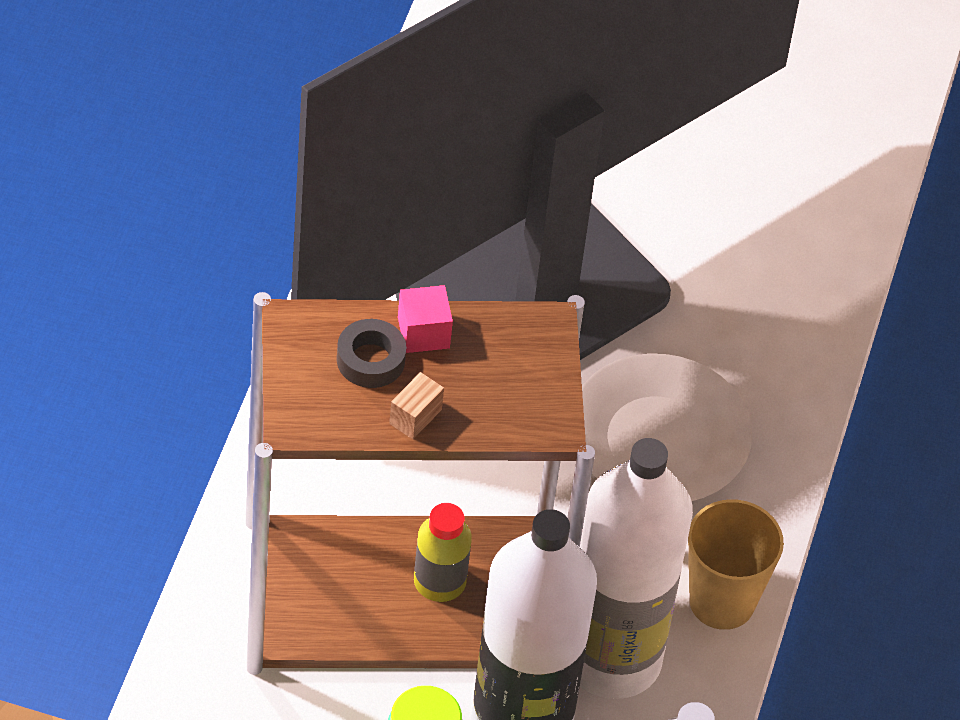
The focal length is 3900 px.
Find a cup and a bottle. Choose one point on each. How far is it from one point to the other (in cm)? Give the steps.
Cup: at (731, 561), depth ≈ 345.2 cm
Bottle: at (633, 569), depth ≈ 322.1 cm
Offset in the image plane ≈ 9.6 cm
Depth offset = 345.2 − 322.1 = 23.1 cm
Total distance = √(offset in the image plane² + depth offset²) = √(9.6² + 23.1²) = 25.0 cm
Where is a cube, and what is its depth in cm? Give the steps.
Location: (425, 318)
Edge pixels: (422, 287), (428, 350)
Span in pixels = √((428 − 422)² + (350 − 287)²) = 63 px
Actual span ≈ 5.1 cm
Distance from the camera = focal length × actual span / span in pixels = 3900 × 5.1 / 63 = 315.7 cm
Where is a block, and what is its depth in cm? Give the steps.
Location: (416, 405)
Edge pixels: (395, 426), (438, 384)
Span in pixels = √((438 − 395)² + (426 − 384)²) = 60 px
Actual span ≈ 4.8 cm
Distance from the camera = focal length × actual span / span in pixels = 3900 × 4.8 / 60 = 312.0 cm
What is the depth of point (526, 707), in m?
3.257
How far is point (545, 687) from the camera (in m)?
3.233
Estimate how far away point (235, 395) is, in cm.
440.1
